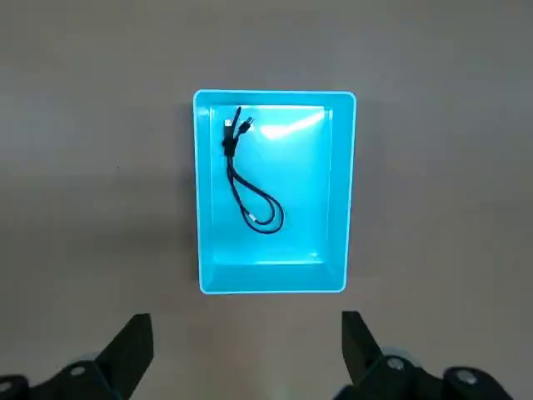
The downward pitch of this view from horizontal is 79 degrees.
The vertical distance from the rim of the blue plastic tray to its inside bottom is 95 millimeters.
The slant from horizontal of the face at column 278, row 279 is 85 degrees.
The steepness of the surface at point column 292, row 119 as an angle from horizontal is 0 degrees.
